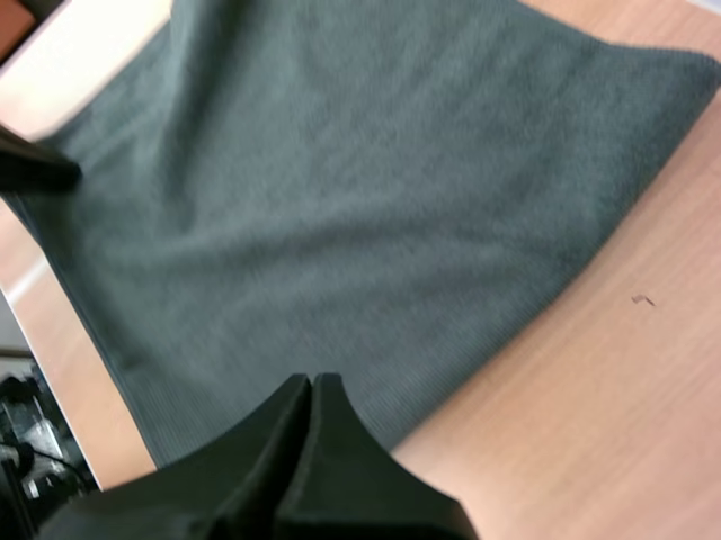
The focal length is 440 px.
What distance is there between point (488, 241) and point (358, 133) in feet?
0.358

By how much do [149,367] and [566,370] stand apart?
0.252 meters

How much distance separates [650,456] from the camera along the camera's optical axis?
0.630ft

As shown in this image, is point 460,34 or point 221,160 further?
point 221,160

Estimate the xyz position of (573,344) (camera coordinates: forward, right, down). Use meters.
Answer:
(0.213, 0.102, 0.035)

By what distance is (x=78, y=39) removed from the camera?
41.0cm

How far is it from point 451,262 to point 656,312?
0.101m

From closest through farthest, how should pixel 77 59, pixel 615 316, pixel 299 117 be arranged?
pixel 615 316
pixel 299 117
pixel 77 59

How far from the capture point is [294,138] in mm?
291

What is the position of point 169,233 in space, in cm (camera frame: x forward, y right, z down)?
(30.9, -13.9, -2.9)

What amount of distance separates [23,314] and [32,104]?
0.209m

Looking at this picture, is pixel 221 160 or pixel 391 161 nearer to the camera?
pixel 391 161

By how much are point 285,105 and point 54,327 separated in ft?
0.779

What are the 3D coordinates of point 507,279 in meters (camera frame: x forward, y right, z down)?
(0.229, 0.075, 0.003)

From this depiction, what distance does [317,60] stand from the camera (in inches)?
11.88

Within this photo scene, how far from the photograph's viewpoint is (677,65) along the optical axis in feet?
0.725

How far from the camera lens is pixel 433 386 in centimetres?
22.6

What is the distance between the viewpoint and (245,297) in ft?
0.897

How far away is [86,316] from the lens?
1.026 feet

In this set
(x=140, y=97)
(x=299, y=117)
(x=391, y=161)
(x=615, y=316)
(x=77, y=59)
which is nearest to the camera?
(x=615, y=316)

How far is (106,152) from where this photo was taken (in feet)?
1.162

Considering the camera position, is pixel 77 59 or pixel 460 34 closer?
pixel 460 34

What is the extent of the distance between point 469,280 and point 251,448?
18.0 centimetres
